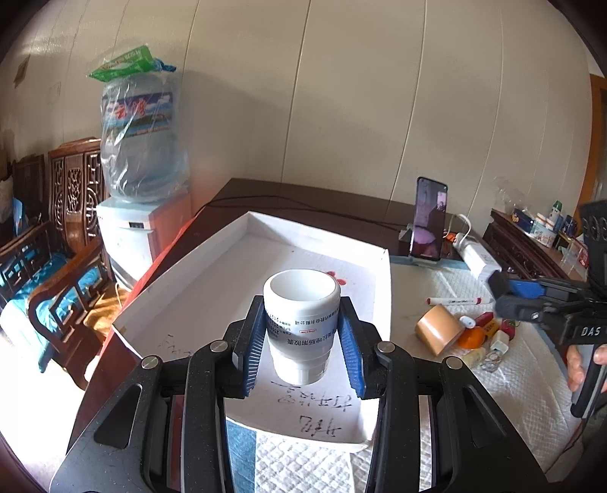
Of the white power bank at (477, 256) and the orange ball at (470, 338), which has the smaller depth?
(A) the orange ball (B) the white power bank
(A) the orange ball

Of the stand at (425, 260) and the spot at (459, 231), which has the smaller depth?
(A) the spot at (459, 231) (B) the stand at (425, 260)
(B) the stand at (425, 260)

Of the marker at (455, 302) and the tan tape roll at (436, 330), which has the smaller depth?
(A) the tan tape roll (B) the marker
(A) the tan tape roll

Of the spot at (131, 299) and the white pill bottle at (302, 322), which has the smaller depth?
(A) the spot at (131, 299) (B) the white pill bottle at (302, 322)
(B) the white pill bottle at (302, 322)

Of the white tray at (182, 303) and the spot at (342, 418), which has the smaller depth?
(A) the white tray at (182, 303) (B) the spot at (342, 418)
(B) the spot at (342, 418)

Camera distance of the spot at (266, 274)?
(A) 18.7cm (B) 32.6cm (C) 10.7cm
(B) 32.6cm

